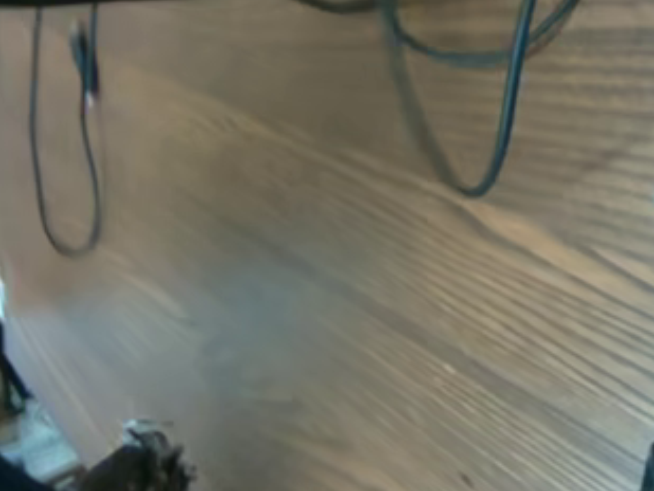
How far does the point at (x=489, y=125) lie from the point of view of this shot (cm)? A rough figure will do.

29 cm.

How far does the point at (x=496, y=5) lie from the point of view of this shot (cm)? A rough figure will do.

28 cm.

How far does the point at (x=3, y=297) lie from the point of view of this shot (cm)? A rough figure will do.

92 cm.

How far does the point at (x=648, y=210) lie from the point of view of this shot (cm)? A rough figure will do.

24 cm.

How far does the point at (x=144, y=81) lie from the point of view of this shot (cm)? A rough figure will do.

54 cm.

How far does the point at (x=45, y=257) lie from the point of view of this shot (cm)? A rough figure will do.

77 cm.

